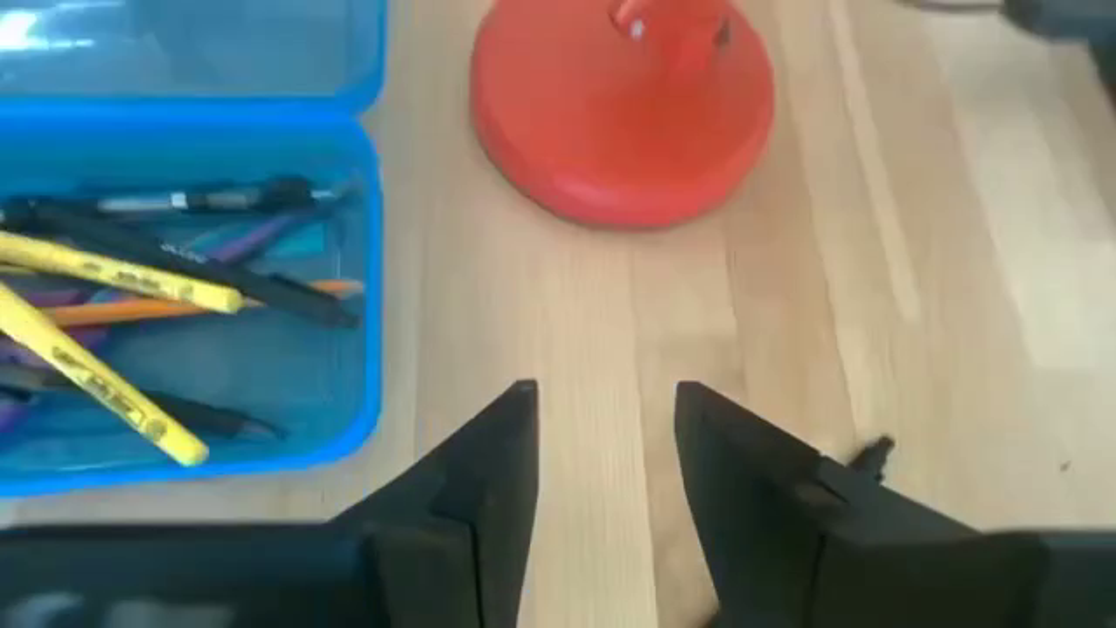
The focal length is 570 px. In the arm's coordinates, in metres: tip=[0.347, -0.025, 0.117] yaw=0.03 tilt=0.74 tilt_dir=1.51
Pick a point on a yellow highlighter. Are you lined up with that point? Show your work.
Yellow highlighter: pixel (28, 328)
Where the gripper would land, going straight down: (557, 477)
Error right in the picture ≈ -0.187 m
Error up in the picture ≈ 0.045 m
Picture right, in the arm's axes = (cos(yaw), sin(yaw)) = (cos(0.03), sin(0.03)) = (1.000, 0.030)
Picture up, in the arm's axes = (-sin(yaw), cos(yaw)) = (-0.030, 1.000)
Move = error right × picture right + error up × picture up = -0.187 × (1.000, 0.030) + 0.045 × (-0.030, 1.000) = (-0.188, 0.039) m
New position = tip + move = (0.347, -0.025) + (-0.188, 0.039) = (0.159, 0.014) m
Distance to move = √((-0.188)² + 0.039²) = 0.192 m
Lined up (within 0.02 m)? 0.192 ≥ 0.02, so no
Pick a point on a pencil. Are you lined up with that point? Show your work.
Pencil: pixel (129, 311)
Where the gripper would land, going straight down: (557, 477)
Error right in the picture ≈ -0.162 m
Error up in the picture ≈ 0.056 m
Picture right, in the arm's axes = (cos(yaw), sin(yaw)) = (cos(0.03), sin(0.03)) = (1.000, 0.030)
Picture up, in the arm's axes = (-sin(yaw), cos(yaw)) = (-0.030, 1.000)
Move = error right × picture right + error up × picture up = -0.162 × (1.000, 0.030) + 0.056 × (-0.030, 1.000) = (-0.164, 0.051) m
New position = tip + move = (0.347, -0.025) + (-0.164, 0.051) = (0.183, 0.026) m
Distance to move = √((-0.164)² + 0.051²) = 0.172 m
Lined up (within 0.02 m)? 0.172 ≥ 0.02, so no
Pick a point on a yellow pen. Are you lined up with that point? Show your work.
Yellow pen: pixel (67, 262)
Where the gripper would land, going straight down: (557, 477)
Error right in the picture ≈ -0.185 m
Error up in the picture ≈ 0.072 m
Picture right, in the arm's axes = (cos(yaw), sin(yaw)) = (cos(0.03), sin(0.03)) = (1.000, 0.030)
Picture up, in the arm's axes = (-sin(yaw), cos(yaw)) = (-0.030, 1.000)
Move = error right × picture right + error up × picture up = -0.185 × (1.000, 0.030) + 0.072 × (-0.030, 1.000) = (-0.187, 0.066) m
New position = tip + move = (0.347, -0.025) + (-0.187, 0.066) = (0.160, 0.041) m
Distance to move = √((-0.187)² + 0.066²) = 0.198 m
Lined up (within 0.02 m)? 0.198 ≥ 0.02, so no
